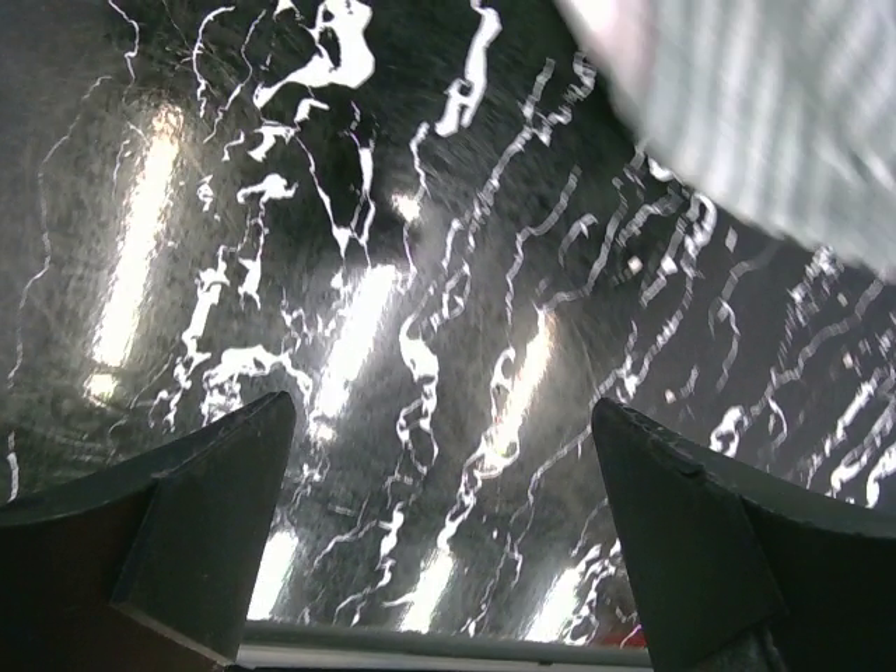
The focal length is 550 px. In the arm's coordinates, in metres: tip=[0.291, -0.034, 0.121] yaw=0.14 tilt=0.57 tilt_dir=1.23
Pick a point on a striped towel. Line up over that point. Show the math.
Striped towel: at (760, 98)
Where the gripper would land: (375, 295)
Error right in the picture ~ 0.193 m
Error up in the picture ~ 0.089 m
Picture right, in the arm's axes = (cos(yaw), sin(yaw)) = (cos(0.14), sin(0.14)) = (0.990, 0.140)
Picture up, in the arm's axes = (-sin(yaw), cos(yaw)) = (-0.140, 0.990)
Move = error right * picture right + error up * picture up = 0.193 * (0.990, 0.140) + 0.089 * (-0.140, 0.990) = (0.179, 0.115) m
New position = tip + move = (0.291, -0.034) + (0.179, 0.115) = (0.470, 0.081) m
Length of the move = sqrt(0.179**2 + 0.115**2) = 0.213 m
Lined up before moving (within 0.02 m)? 0.213 >= 0.02, so no
